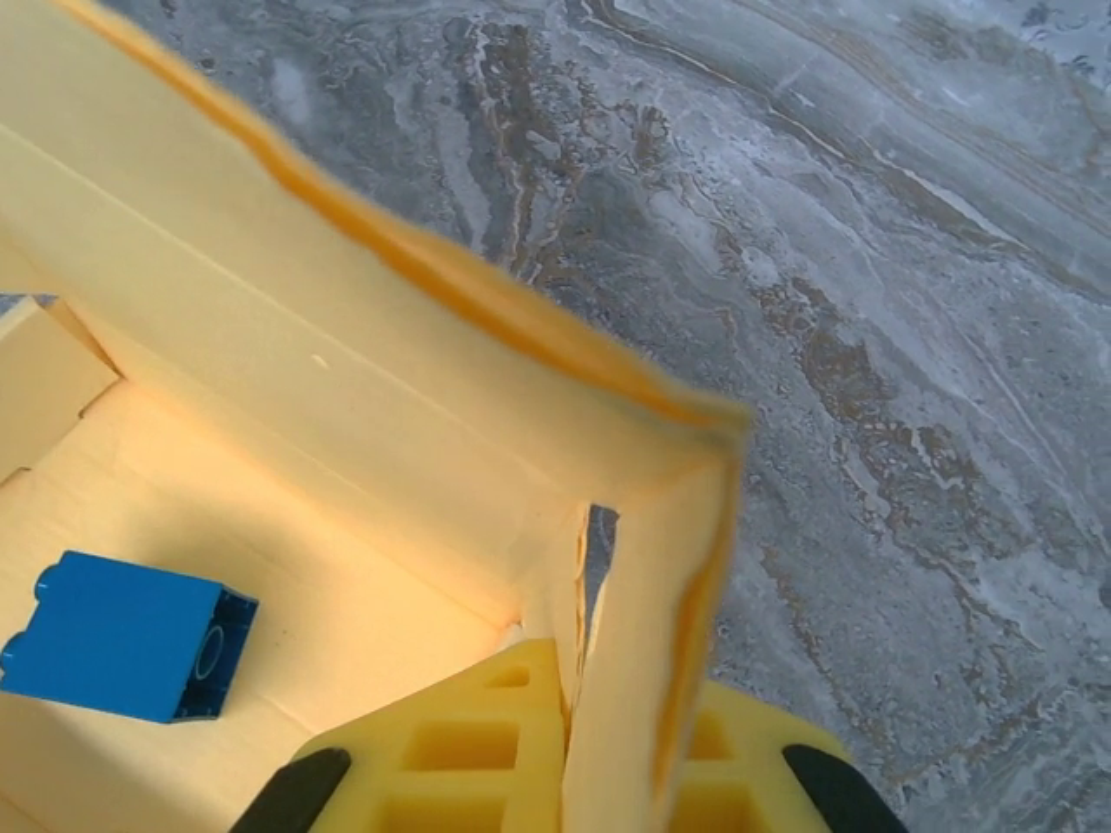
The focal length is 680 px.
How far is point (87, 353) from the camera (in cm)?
18.6
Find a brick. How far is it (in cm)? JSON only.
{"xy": [122, 641], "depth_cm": 15.2}
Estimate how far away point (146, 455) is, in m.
0.195
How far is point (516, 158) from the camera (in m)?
0.255
